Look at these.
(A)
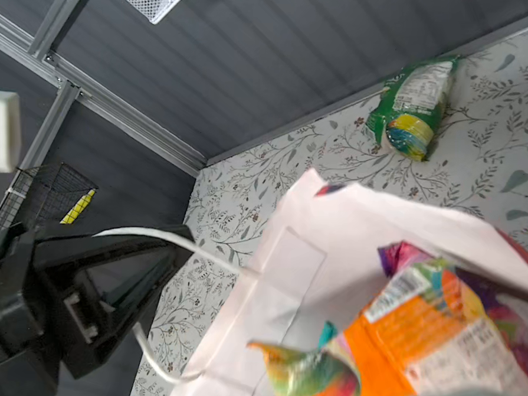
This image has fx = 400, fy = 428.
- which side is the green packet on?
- right
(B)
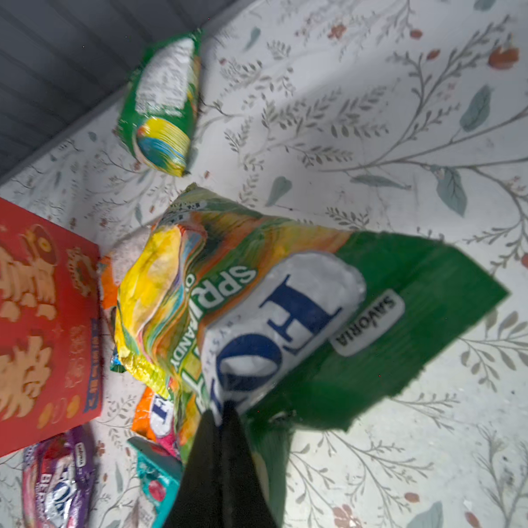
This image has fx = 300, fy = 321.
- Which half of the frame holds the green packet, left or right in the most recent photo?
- left
